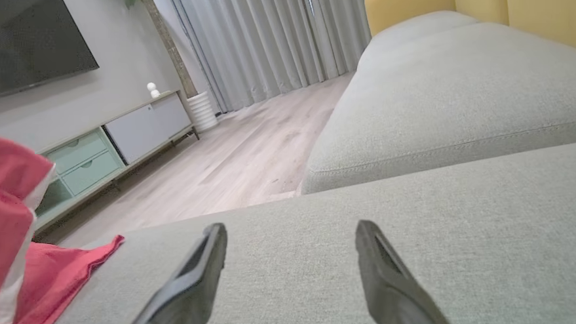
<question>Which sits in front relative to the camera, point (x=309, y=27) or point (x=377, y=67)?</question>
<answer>point (x=377, y=67)</answer>
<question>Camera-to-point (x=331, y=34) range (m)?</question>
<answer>3.50</answer>
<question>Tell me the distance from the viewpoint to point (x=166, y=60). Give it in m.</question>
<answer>3.55</answer>
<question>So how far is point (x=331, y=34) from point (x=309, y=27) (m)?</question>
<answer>0.24</answer>
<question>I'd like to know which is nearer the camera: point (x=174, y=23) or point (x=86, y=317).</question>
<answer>point (x=86, y=317)</answer>
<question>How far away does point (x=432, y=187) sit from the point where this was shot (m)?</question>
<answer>0.32</answer>
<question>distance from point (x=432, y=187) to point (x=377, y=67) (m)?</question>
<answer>0.84</answer>
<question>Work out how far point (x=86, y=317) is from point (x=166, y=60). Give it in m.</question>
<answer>3.62</answer>
